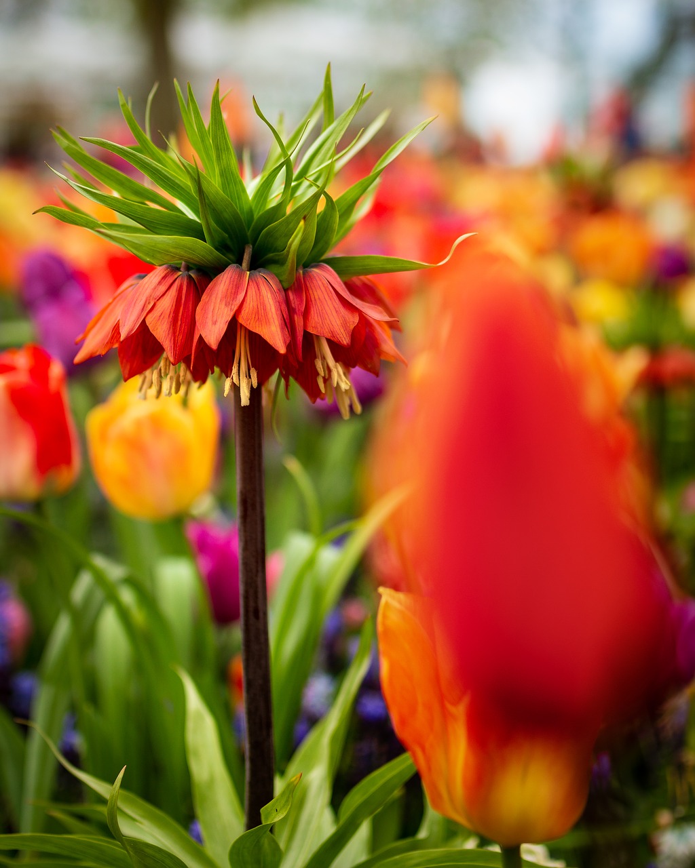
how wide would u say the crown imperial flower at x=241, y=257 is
For the crown imperial flower at x=241, y=257, the width is 0.180 m.
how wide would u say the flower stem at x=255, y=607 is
For the flower stem at x=255, y=607, the width is 0.011 m.
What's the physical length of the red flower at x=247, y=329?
The longest measurement of the red flower at x=247, y=329 is around 0.146 m.
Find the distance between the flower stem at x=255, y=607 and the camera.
Measured from the camera, the flower stem at x=255, y=607 is 0.607 m away.
